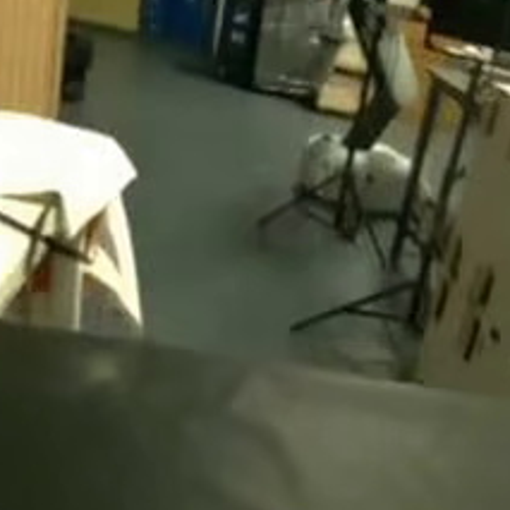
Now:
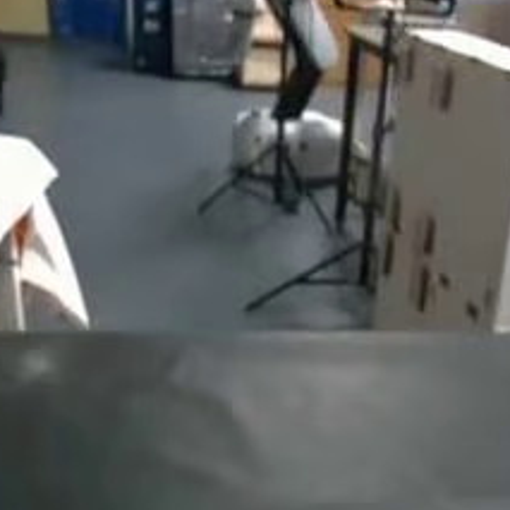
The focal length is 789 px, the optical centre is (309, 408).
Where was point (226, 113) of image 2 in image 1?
[298, 133]
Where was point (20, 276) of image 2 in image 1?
[84, 270]
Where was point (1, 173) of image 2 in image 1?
[84, 168]
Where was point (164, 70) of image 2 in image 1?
[243, 82]
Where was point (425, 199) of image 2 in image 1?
[487, 252]
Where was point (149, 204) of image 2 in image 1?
[211, 212]
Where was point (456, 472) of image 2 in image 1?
out of view
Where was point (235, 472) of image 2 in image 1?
out of view
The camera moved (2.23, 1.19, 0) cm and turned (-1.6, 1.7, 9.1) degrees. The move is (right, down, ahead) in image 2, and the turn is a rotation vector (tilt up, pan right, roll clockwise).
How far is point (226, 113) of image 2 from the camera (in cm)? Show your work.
Match in image 1: (298, 133)
Lens distortion: small
Without the rotation = (298, 133) rotated by (1.6, -1.7, -9.1) degrees = (229, 115)
Parallax in x = 229 - 226 = 3 px, too small to triangulate
Depth ≈ 477.2 cm
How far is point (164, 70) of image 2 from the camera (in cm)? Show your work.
Match in image 1: (243, 82)
Lens distortion: small
Without the rotation = (243, 82) rotated by (1.6, -1.7, -9.1) degrees = (165, 71)
Parallax in x = 165 - 164 = 1 px, too small to triangulate
Depth ≈ 585.2 cm
